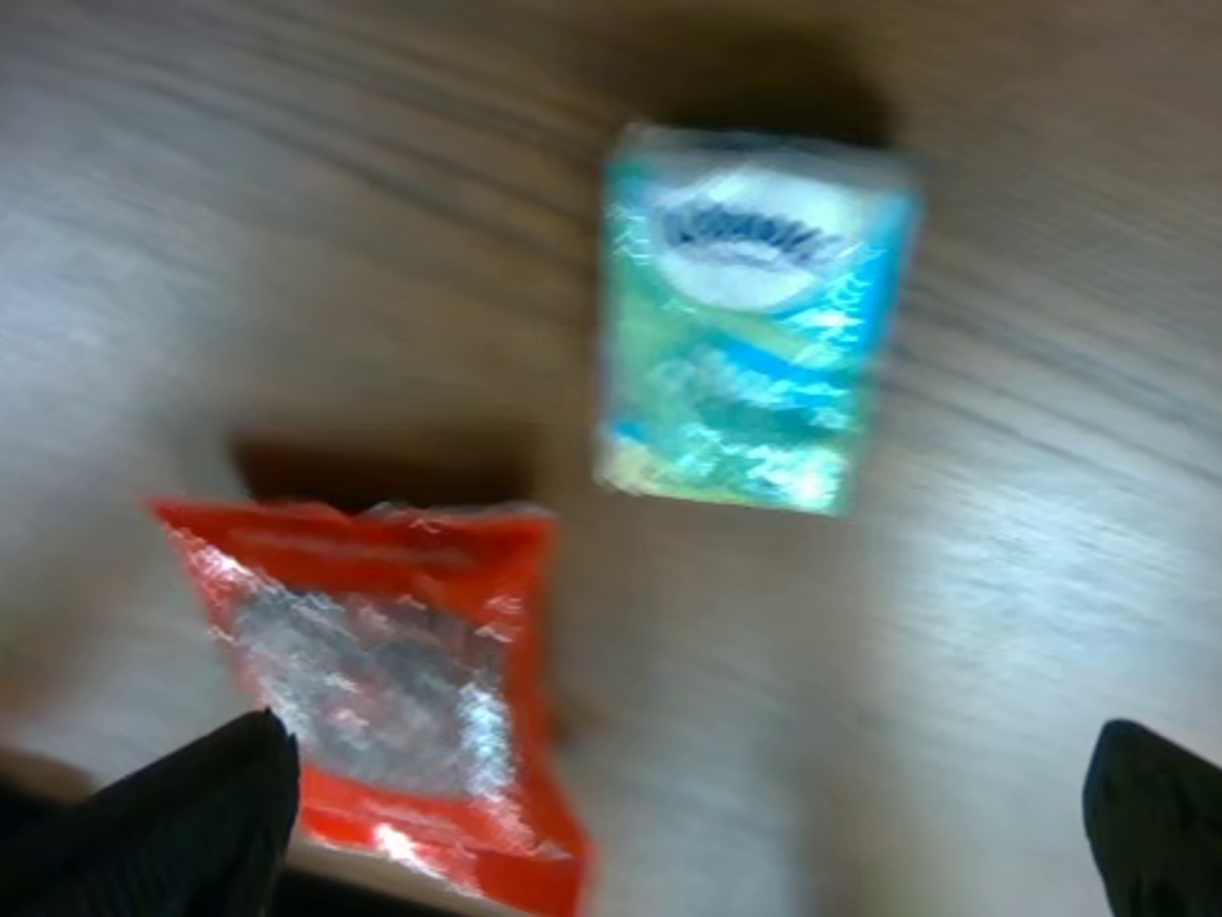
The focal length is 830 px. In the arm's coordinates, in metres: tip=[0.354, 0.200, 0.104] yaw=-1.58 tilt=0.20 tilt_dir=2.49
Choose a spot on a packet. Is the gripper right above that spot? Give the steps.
Packet: at (759, 225)
Going straight down, the gripper lands at: (740, 395)
Offset right in the image ≈ 0.003 m
Offset up in the image ≈ 0.035 m
Image right, in the arm's axes = (cos(yaw), sin(yaw)) = (cos(-1.58), sin(-1.58)) = (-0.009, -1.000)
Image up, in the arm's axes = (-sin(yaw), cos(yaw)) = (1.000, -0.009)
Move = offset right × image right + offset up × image up = 0.003 × (-0.009, -1.000) + 0.035 × (1.000, -0.009) = (0.035, -0.003) m
Target = tip + move = (0.354, 0.200) + (0.035, -0.003) = (0.389, 0.197) m
Distance to move = √(0.035² + (-0.003)²) = 0.035 m
Lined up (within 0.02 m)? 0.035 ≥ 0.02, so no
